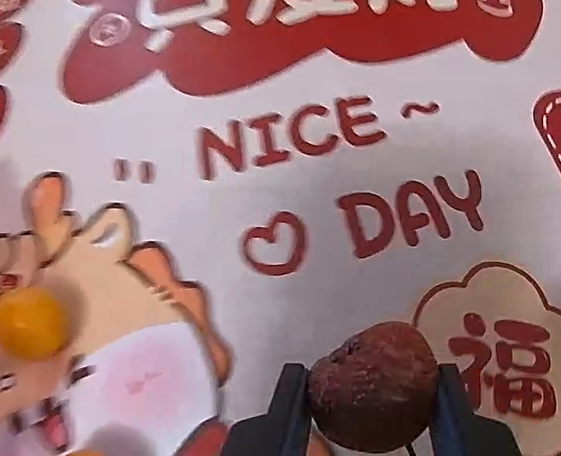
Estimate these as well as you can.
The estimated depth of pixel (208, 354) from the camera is 20.0 centimetres.
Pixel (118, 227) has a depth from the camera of 23.0 centimetres.
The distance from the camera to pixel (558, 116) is 24.0 centimetres.
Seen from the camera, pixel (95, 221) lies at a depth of 23.2 centimetres.
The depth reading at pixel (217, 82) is 26.4 centimetres.
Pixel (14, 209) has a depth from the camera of 24.1 centimetres.
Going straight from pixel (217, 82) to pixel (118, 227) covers 9.5 centimetres.
